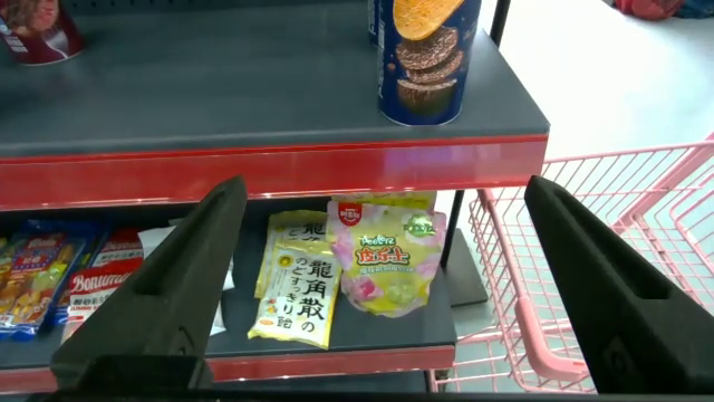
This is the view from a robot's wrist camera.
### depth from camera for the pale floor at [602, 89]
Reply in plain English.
The estimated depth of the pale floor at [602, 89] from the camera is 216.3 cm.

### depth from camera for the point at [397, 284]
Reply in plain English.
The estimated depth of the point at [397, 284] from the camera is 57.1 cm.

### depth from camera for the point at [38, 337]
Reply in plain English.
The estimated depth of the point at [38, 337] from the camera is 60.7 cm.

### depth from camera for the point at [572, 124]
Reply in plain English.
The estimated depth of the point at [572, 124] from the camera is 194.6 cm.

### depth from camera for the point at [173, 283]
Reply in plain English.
The estimated depth of the point at [173, 283] from the camera is 8.1 cm.

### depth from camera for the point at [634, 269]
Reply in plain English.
The estimated depth of the point at [634, 269] from the camera is 8.6 cm.

